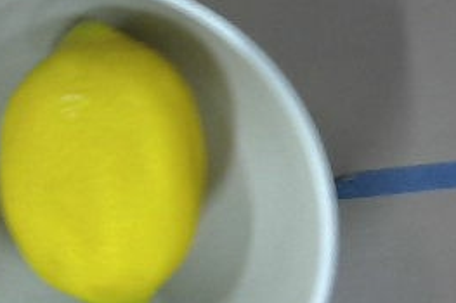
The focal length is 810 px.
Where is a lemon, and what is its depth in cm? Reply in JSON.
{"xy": [103, 141], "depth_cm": 23.4}
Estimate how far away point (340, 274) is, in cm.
30.0
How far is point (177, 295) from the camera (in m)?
0.297
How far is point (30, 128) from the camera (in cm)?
23.9
